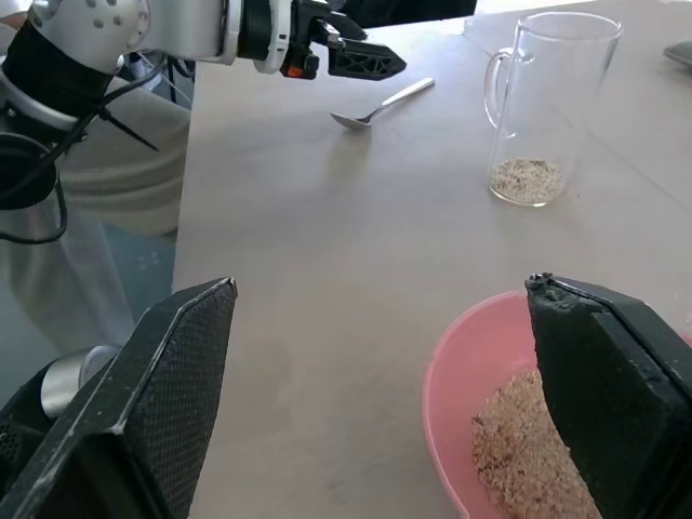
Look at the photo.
### So which is further, the spot at pixel (544,141) or the spot at pixel (196,168)?
The spot at pixel (196,168)

### Which lies at a shorter distance from the camera: the spot at pixel (342,116) or the spot at pixel (236,239)?
The spot at pixel (236,239)

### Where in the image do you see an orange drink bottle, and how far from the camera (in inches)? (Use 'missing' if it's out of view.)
missing

### Locate a little oatmeal and estimate the distance from the camera (inches). (Use 'missing' if it's out of view.)
(527,174), 13.6 inches

